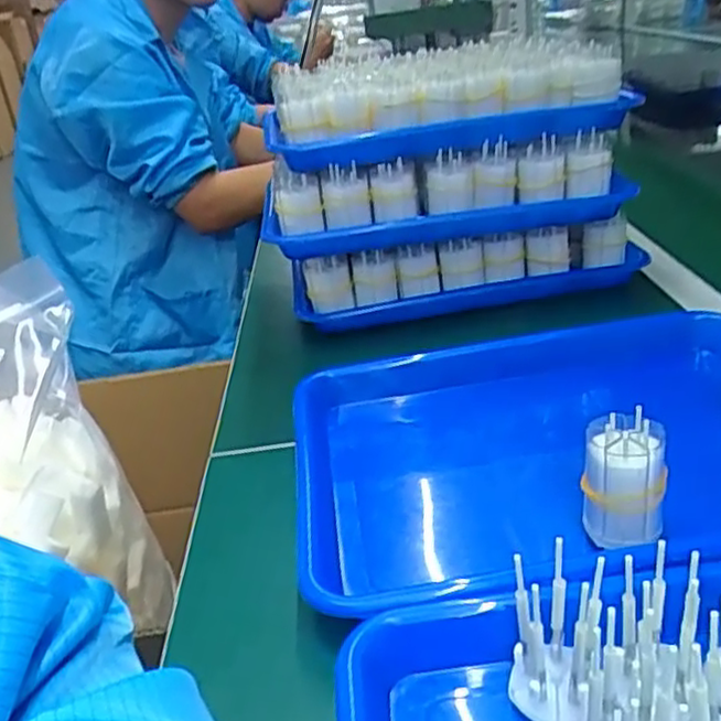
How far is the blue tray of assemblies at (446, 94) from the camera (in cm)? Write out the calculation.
Opposite edges: (267, 126), (620, 58)
Real size ≈ 32.8 cm
Size in pixels = √((620 - 267)² + (126 - 58)²) = 359 px
Focal length ≈ 750 px
Distance = focal length · real size / size in pixels = 750 · 32.8 / 359 = 68.5 cm
